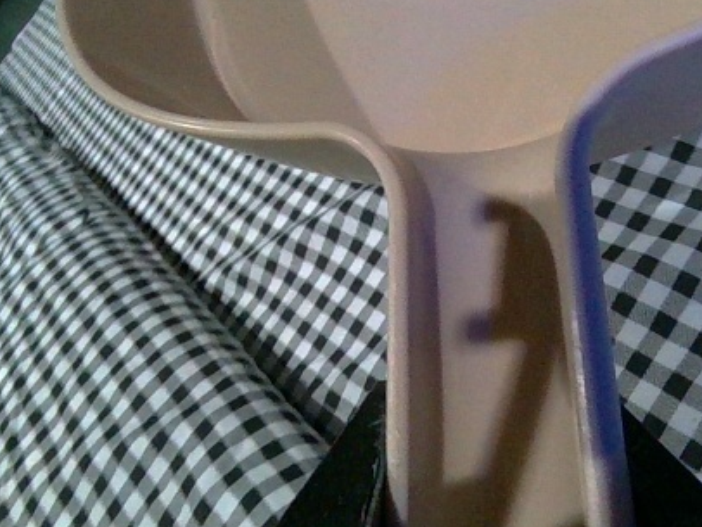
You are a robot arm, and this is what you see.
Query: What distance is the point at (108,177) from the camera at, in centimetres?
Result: approx. 74.7 centimetres
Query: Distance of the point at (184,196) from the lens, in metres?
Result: approx. 0.622 metres
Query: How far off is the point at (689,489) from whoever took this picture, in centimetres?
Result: approx. 7.2 centimetres
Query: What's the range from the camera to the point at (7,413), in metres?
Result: approx. 0.483 metres
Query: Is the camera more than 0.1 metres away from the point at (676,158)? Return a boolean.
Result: true
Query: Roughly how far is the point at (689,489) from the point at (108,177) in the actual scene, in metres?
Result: approx. 0.743 metres
